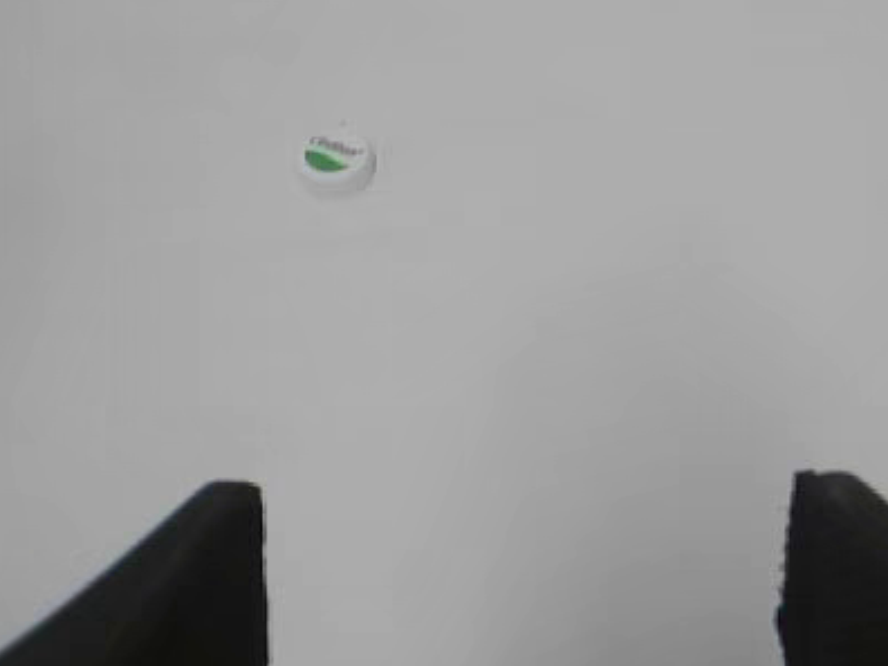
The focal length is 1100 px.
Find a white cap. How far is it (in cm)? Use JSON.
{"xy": [339, 162], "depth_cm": 45.5}
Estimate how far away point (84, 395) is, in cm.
39.7
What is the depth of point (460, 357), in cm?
40.7
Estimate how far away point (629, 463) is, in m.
0.38
